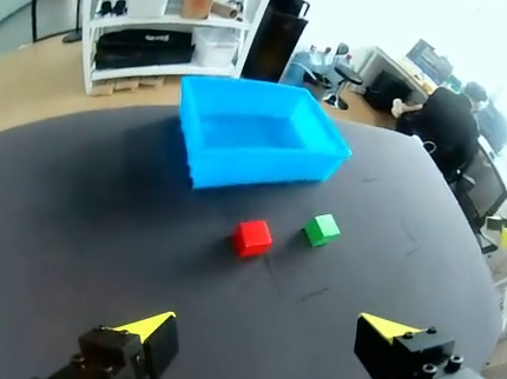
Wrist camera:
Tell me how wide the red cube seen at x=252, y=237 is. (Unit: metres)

0.04 metres

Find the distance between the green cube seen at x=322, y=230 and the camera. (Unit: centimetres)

30 centimetres

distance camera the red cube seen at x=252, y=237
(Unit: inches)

10 inches

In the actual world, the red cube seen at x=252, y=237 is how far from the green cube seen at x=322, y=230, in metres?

0.09 metres

